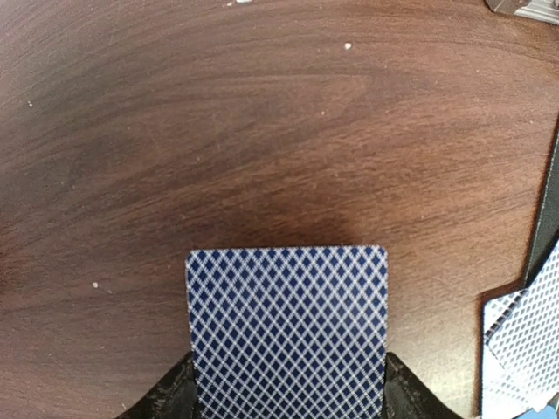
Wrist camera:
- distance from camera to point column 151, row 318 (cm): 10.1
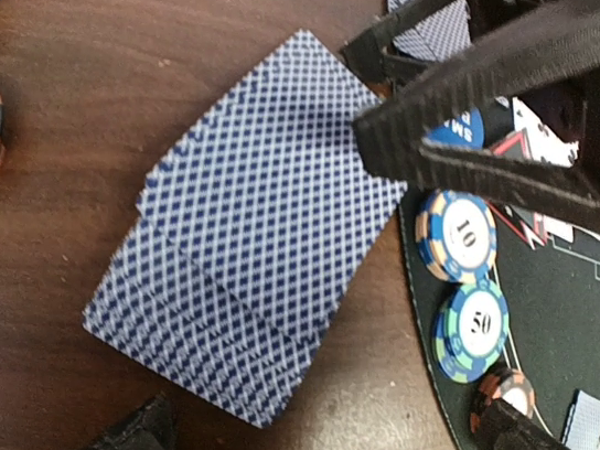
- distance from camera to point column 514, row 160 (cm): 8.0
